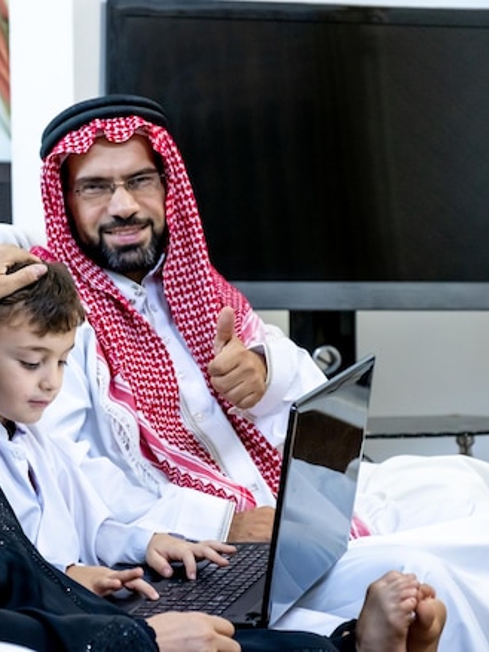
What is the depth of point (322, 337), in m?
4.246
